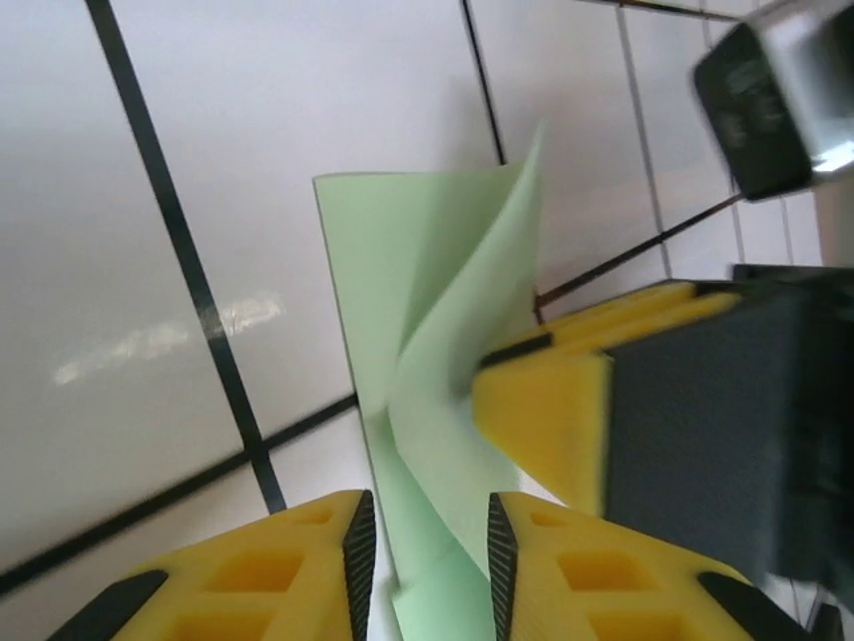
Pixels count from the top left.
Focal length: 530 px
1. Is the paper located at (x=434, y=250) higher or lower than the gripper's aim point in the wrist camera, and by what distance?
[A] down: 27 mm
[B] up: 27 mm
B
2. if the hand moves 100 mm straight ahead, does it still fall short of the paper located at (x=434, y=250)
[A] No
[B] Yes
A
